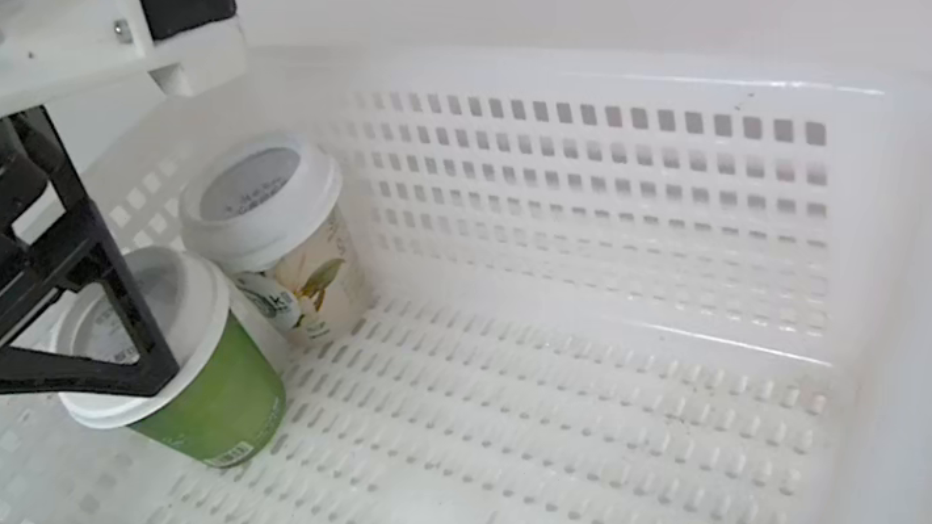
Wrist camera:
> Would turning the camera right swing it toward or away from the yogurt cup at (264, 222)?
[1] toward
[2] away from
[2]
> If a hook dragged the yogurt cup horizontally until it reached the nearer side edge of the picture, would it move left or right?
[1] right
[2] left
[2]
